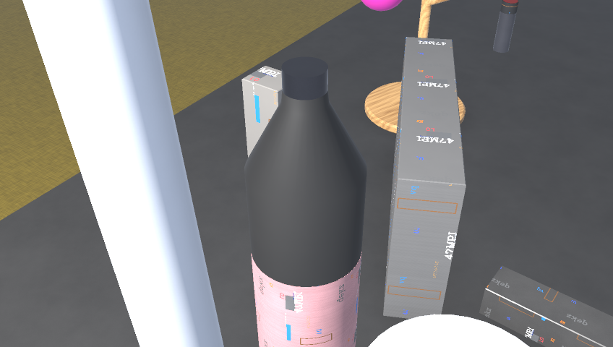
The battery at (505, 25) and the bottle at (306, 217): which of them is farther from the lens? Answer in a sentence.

Of the battery at (505, 25) and the bottle at (306, 217), the one farther from the camera is the battery.

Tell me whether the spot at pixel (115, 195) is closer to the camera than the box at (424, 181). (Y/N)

Y.

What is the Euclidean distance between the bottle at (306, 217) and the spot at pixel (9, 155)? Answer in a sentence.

The estimated distance from the spot at pixel (9, 155) to the bottle at (306, 217) is 1831 mm.

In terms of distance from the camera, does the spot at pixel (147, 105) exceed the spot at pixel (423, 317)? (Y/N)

N.

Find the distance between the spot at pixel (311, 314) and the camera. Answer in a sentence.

The spot at pixel (311, 314) lies at roughly 452 mm from the camera.

